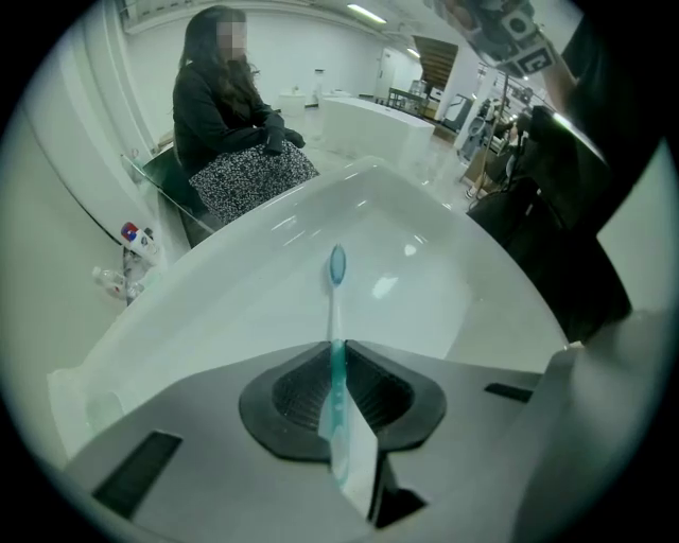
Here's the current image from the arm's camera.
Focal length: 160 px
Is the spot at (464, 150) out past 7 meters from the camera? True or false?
false
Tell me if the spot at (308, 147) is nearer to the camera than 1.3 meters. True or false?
false
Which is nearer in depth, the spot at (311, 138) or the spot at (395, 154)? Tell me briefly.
That would be the spot at (395, 154).
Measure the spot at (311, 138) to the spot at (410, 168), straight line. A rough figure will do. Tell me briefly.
Around 1.5 meters, point to point.
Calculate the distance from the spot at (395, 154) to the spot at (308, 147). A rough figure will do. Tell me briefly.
Around 1.2 meters, point to point.
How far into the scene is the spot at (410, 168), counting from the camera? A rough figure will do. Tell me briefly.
Maybe 1.9 meters.
